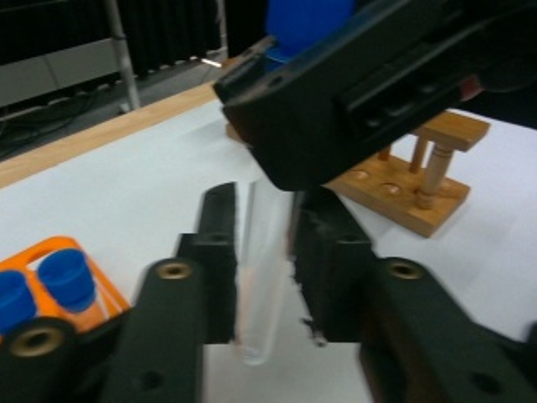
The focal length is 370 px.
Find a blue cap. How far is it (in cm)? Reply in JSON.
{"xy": [64, 271], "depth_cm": 12.4}
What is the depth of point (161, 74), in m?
2.39
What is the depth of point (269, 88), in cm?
6.9
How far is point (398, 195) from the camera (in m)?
0.30
